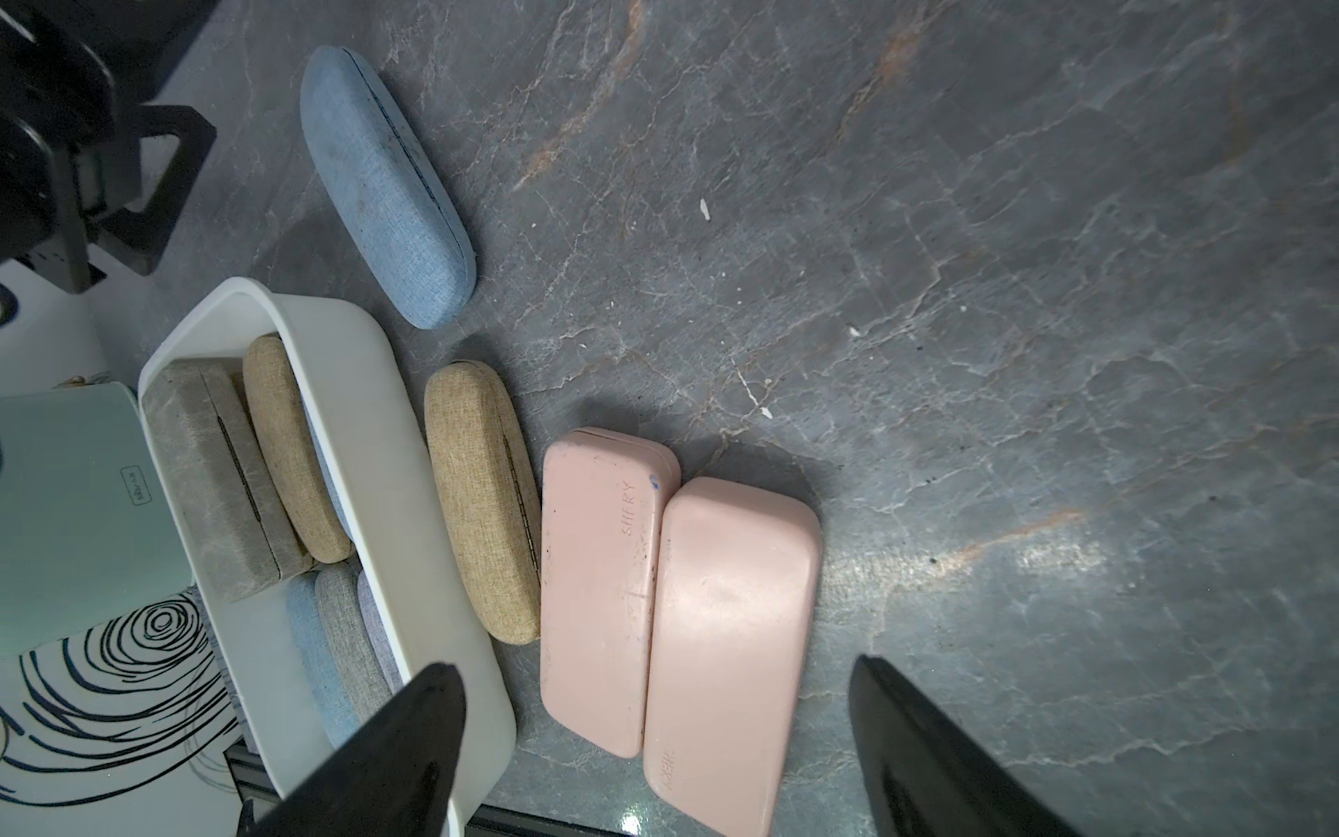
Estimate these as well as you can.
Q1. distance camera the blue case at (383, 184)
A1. 251 mm, roughly.

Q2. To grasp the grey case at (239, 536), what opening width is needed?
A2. 69 mm or so.

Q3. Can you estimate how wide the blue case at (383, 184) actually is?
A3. That'd be about 60 mm.

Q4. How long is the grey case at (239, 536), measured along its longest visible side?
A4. I'd say 162 mm.

